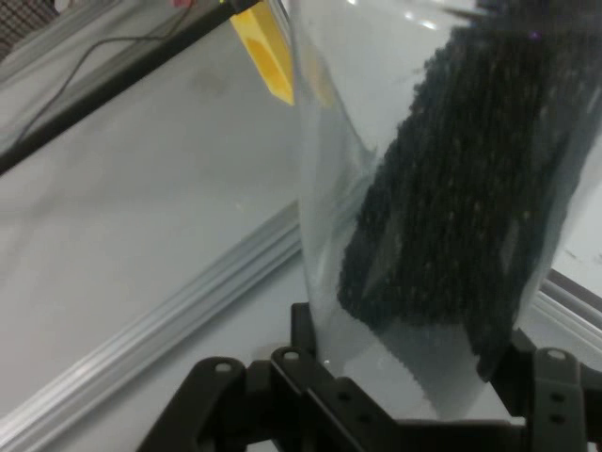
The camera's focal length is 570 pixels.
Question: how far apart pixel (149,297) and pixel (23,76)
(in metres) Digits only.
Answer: 1.353

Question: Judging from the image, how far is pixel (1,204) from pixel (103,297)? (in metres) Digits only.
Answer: 0.519

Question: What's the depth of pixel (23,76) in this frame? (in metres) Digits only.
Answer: 1.988

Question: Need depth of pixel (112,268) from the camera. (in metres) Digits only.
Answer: 1.100

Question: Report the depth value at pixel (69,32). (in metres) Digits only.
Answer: 2.104

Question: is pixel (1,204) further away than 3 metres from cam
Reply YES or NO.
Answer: NO

